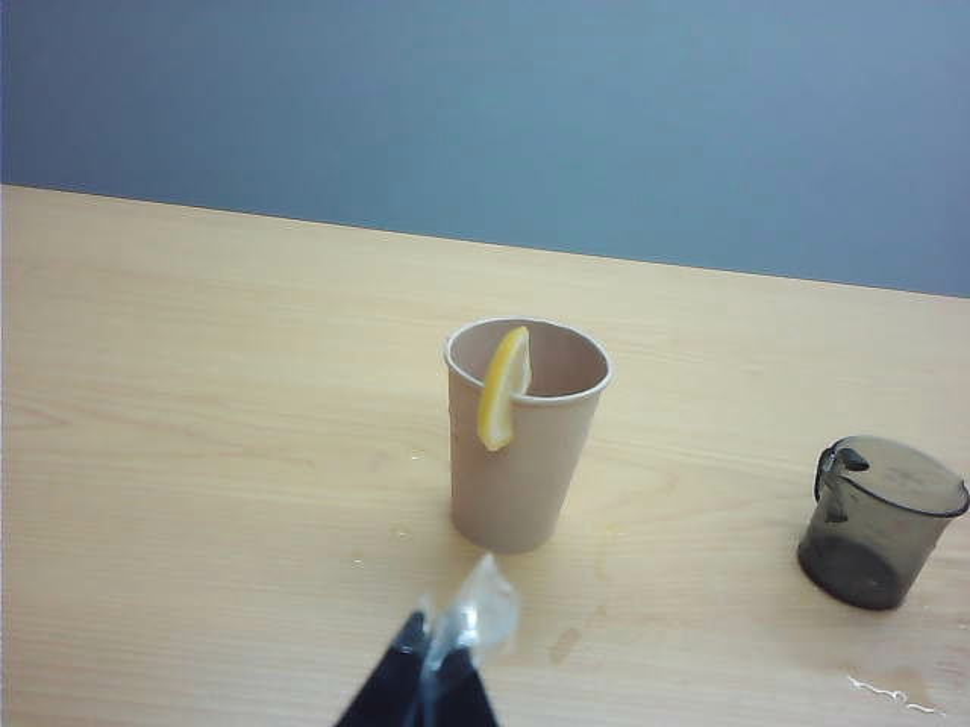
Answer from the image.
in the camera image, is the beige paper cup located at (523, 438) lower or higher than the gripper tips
higher
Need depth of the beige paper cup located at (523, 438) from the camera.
roughly 279 mm
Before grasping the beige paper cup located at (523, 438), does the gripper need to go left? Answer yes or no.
no
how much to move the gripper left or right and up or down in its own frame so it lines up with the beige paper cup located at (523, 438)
right by 18 mm; down by 82 mm
